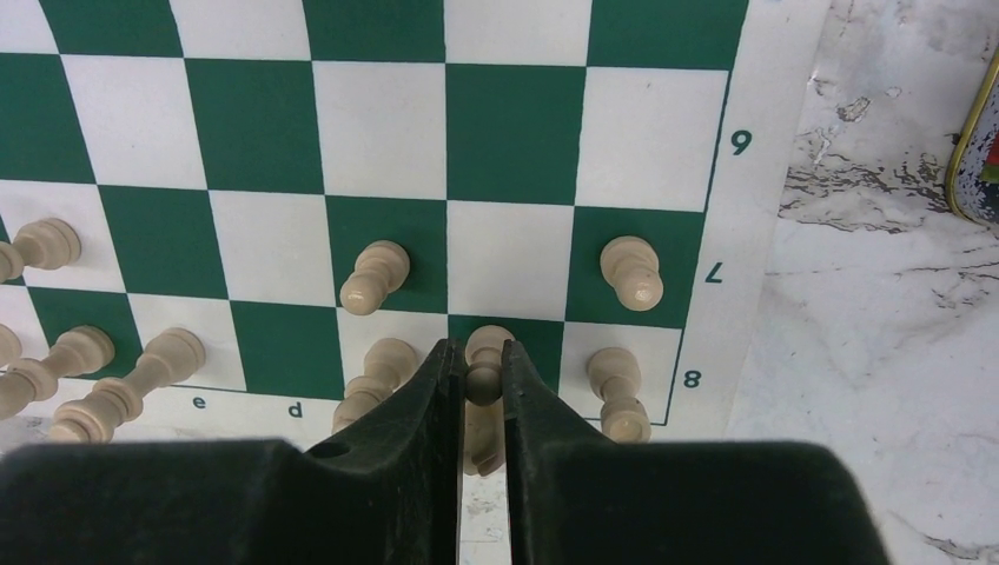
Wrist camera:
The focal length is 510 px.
The green-and-white checked board at (244, 135) sits ninety-three millimetres from the gripper's fingertips.
Horizontally, the small cream turned-wood pawn at (379, 273) is offset from the gripper to the left.
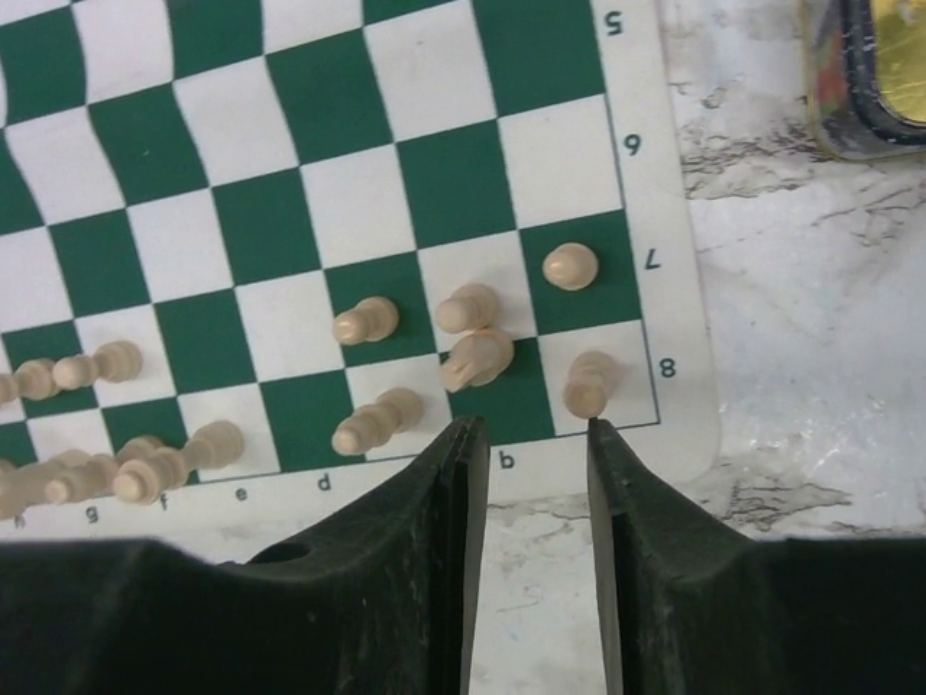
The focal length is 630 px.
The small cream turned-wood pawn at (389, 416) sits eighty millimetres from the gripper's fingertips.
Horizontally, the green-and-white checked board at (232, 165) is offset from the gripper to the left.
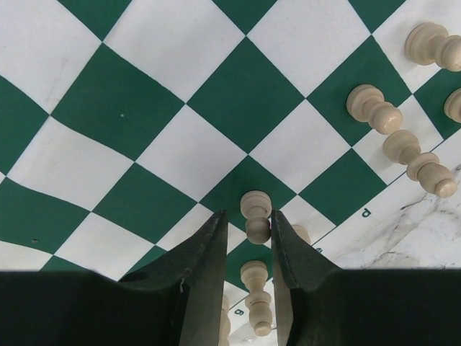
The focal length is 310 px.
The small cream turned-wood pawn at (432, 47) sits one hundred five millimetres from the gripper's fingertips.
Horizontally, the chessboard at (148, 107) is offset from the gripper to the left.
